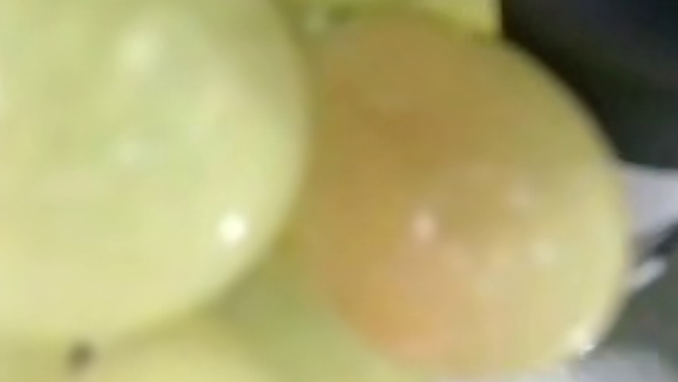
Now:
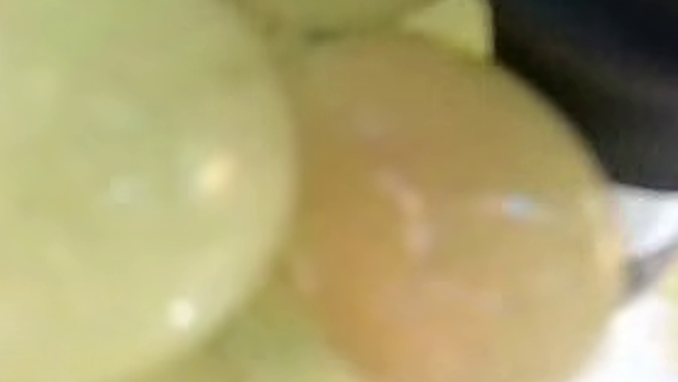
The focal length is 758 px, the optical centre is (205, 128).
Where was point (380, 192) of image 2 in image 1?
moved
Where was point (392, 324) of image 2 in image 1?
moved
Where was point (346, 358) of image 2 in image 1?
moved
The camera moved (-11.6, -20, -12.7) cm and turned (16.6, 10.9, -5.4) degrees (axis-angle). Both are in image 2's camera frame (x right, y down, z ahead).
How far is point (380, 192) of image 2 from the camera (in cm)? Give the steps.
In image 1: it moved, so can't triangulate
Estimated depth ≈ 7.0 cm
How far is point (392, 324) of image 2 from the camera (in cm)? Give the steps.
In image 1: it moved, so can't triangulate
Estimated depth ≈ 7.5 cm
